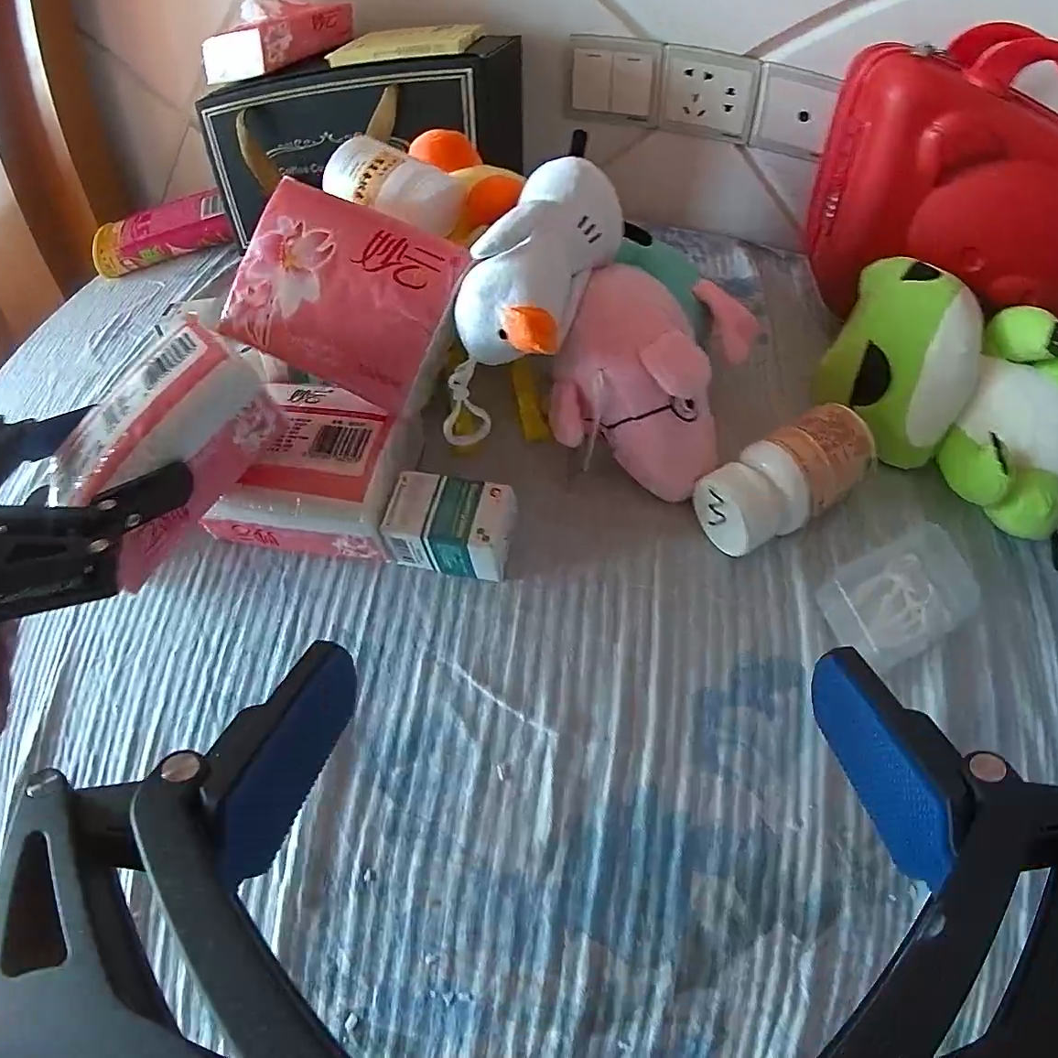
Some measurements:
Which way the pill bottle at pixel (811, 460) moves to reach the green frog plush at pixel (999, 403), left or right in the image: right.
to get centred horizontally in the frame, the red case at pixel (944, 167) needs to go left.
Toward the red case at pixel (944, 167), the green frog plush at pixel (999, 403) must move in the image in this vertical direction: up.
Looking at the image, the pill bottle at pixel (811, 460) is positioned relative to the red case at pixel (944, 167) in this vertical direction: down.
